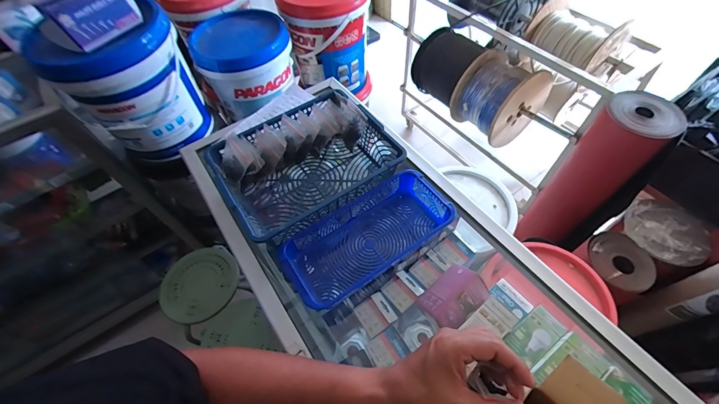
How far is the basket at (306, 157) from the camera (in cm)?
57.3
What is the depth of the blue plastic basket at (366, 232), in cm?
51.5
